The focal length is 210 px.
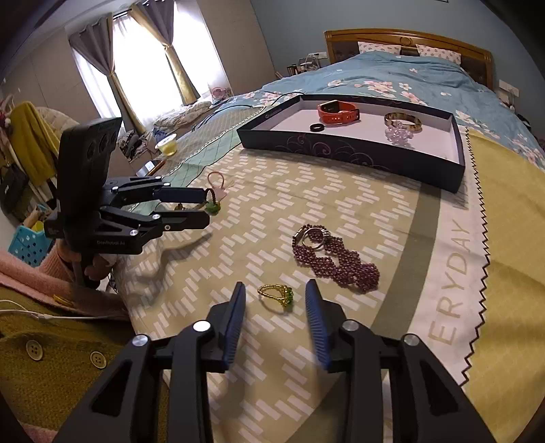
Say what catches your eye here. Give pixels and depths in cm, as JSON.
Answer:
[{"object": "metal clasp", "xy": [300, 234], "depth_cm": 16.6}]

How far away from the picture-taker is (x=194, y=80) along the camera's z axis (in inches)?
76.66

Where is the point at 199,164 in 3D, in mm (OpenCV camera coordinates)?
(-119, -115, 309)

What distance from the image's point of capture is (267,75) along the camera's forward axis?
2285 mm

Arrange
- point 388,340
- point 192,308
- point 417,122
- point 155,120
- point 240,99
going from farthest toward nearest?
point 155,120 > point 240,99 > point 417,122 > point 192,308 > point 388,340

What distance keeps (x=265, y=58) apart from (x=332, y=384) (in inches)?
127.63

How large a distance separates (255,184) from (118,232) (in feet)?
0.497

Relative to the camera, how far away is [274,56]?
6.926 feet

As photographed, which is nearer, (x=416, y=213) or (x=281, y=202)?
(x=416, y=213)

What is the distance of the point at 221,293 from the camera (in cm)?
14.7

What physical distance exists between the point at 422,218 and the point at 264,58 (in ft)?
10.255

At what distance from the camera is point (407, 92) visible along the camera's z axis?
551 mm

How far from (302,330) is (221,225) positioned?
128mm

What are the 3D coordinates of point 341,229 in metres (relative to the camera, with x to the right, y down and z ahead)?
(0.053, -0.005, 0.158)

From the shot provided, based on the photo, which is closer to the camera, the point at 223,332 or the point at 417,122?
the point at 223,332

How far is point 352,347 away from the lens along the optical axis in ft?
0.226

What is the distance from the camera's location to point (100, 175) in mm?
150

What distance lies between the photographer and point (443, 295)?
9.8 centimetres
